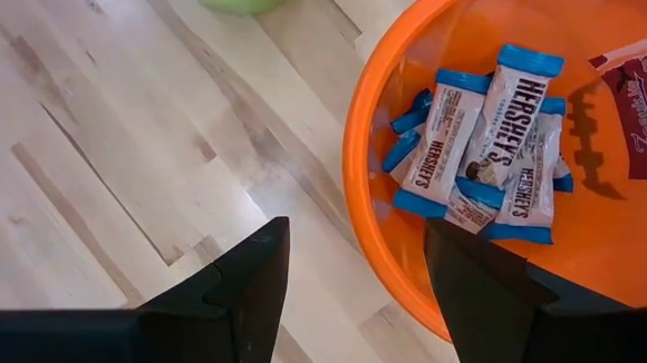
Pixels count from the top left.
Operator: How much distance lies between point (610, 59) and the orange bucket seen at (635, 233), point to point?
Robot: 0.088 m
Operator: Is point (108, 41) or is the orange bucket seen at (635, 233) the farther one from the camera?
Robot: point (108, 41)
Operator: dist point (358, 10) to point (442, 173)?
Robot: 0.142 m
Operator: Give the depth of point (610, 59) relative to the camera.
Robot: 0.174 m
